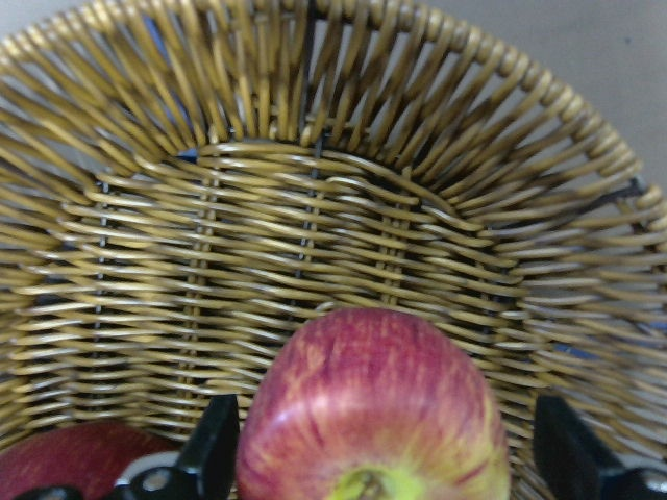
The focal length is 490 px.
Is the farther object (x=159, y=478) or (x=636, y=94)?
(x=636, y=94)

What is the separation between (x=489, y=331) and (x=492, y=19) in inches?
4.18

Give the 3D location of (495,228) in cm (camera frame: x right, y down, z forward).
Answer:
(5.2, -0.7, 16.5)

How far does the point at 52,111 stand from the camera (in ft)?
0.453

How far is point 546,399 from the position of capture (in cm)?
13.0

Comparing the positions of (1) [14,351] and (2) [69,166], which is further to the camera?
(1) [14,351]

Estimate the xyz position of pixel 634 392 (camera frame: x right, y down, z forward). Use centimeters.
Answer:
(9.3, 4.6, 15.5)

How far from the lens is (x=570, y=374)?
170 millimetres

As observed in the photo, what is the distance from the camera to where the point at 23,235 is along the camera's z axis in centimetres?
15.8

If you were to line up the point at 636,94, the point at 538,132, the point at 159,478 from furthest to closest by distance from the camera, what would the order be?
the point at 636,94 → the point at 538,132 → the point at 159,478

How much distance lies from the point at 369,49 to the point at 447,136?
3.4 cm

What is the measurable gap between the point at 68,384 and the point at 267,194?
102 millimetres

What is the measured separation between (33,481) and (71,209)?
83 mm

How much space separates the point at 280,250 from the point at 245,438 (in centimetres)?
6.6

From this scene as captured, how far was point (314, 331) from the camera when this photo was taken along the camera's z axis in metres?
0.132

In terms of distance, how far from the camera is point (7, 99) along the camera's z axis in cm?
12.8

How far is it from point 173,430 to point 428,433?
114 millimetres

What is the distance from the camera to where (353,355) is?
0.119 meters

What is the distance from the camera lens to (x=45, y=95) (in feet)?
0.424

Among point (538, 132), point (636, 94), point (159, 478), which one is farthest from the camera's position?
point (636, 94)

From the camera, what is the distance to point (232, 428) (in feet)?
0.431

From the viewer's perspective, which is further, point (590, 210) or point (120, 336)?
point (120, 336)

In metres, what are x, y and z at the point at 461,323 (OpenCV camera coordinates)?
(0.043, 0.027, 0.177)
